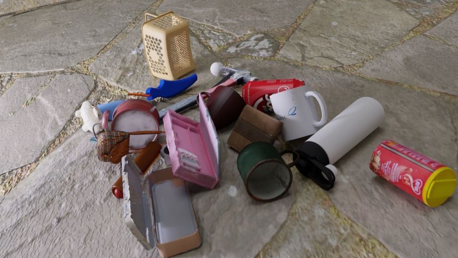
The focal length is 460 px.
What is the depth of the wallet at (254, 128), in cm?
94.4
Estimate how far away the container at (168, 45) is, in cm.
140.7
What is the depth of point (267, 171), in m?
0.784
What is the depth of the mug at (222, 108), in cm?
106.9
